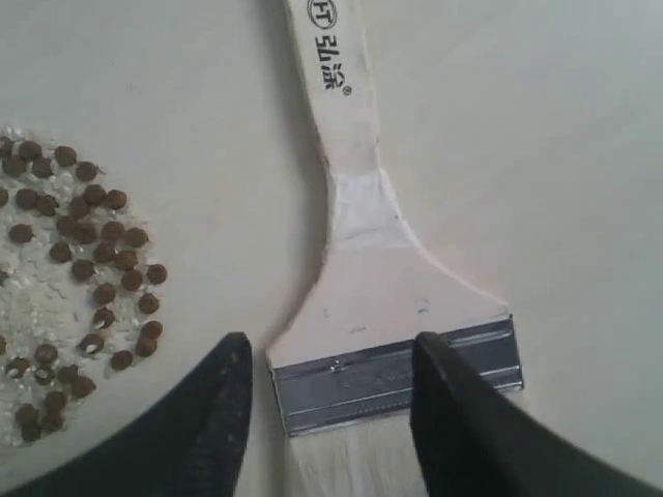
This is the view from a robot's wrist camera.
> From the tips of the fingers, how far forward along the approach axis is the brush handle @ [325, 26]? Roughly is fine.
9 centimeters
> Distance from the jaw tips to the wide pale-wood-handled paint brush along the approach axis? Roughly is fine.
6 centimeters
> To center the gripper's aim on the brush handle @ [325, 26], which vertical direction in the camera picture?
Up
